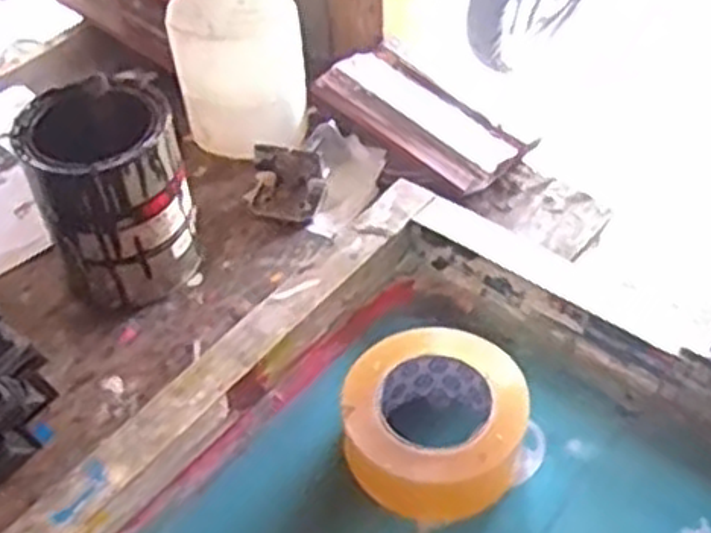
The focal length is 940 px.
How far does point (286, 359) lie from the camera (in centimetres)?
68.7

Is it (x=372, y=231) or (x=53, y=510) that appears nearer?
(x=53, y=510)

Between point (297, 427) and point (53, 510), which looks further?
point (297, 427)

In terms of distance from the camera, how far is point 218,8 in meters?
0.767

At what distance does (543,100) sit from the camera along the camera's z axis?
2.081 meters

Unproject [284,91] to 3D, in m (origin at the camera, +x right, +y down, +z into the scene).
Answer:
(-0.060, -0.149, 0.818)

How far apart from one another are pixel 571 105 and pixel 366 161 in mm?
1389

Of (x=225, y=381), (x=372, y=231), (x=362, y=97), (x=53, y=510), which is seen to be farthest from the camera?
(x=362, y=97)

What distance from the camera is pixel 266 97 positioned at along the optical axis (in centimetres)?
81.2

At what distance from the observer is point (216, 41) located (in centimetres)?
78.8

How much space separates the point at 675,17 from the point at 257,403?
168.5cm

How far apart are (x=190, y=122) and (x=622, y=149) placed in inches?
60.58

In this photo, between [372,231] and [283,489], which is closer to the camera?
[283,489]

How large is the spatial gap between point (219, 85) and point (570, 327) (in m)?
0.358

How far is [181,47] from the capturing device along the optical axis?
0.800m

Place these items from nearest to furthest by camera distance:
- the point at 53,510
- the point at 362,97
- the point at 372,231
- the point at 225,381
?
the point at 53,510 < the point at 225,381 < the point at 372,231 < the point at 362,97

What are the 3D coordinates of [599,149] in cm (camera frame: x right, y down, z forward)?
(56.4, -26.9, 216.2)

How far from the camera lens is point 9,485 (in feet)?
2.124

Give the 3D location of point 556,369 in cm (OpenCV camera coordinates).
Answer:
(14.8, 7.6, 68.5)

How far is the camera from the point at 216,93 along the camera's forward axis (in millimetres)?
814

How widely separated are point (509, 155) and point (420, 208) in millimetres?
113

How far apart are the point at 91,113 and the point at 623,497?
1.572 feet

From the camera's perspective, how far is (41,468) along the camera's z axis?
2.154 ft
